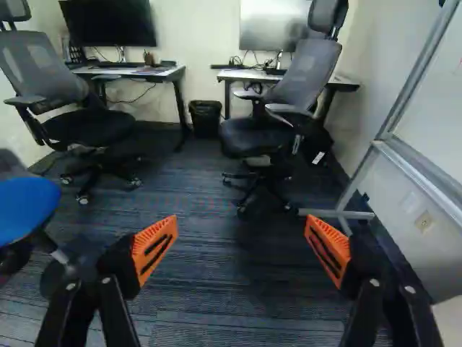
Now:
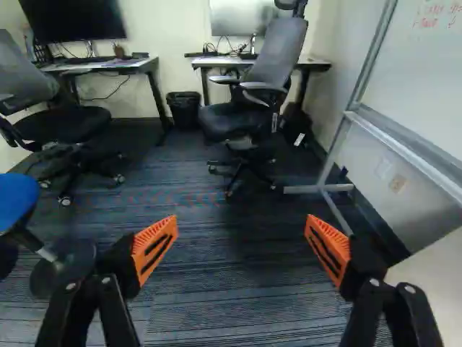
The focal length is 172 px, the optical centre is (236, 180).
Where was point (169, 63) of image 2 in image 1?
[194, 72]
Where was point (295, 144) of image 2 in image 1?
[314, 162]
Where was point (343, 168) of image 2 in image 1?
[365, 194]
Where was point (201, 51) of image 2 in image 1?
[226, 64]
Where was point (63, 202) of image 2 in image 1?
[81, 201]
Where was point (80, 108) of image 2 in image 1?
[106, 111]
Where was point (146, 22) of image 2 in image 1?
[177, 33]
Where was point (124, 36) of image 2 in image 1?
[155, 44]
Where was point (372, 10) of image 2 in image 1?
[409, 35]
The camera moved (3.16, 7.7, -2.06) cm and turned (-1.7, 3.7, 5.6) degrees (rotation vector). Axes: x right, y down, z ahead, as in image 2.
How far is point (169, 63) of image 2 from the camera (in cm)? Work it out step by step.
In image 1: (194, 72)
Lens distortion: small
Corrected for the turn = (194, 72) rotated by (1.7, -3.7, -5.6) degrees = (170, 68)
Parallax in y = 68 − 63 = 5 px, too small to triangulate
Estimated depth ≈ 187.6 cm
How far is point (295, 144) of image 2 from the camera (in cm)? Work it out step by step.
In image 1: (314, 162)
Lens distortion: small
Corrected for the turn = (314, 162) rotated by (1.7, -3.7, -5.6) degrees = (299, 151)
Parallax in y = 151 − 144 = 7 px, too small to triangulate
Estimated depth ≈ 185.8 cm
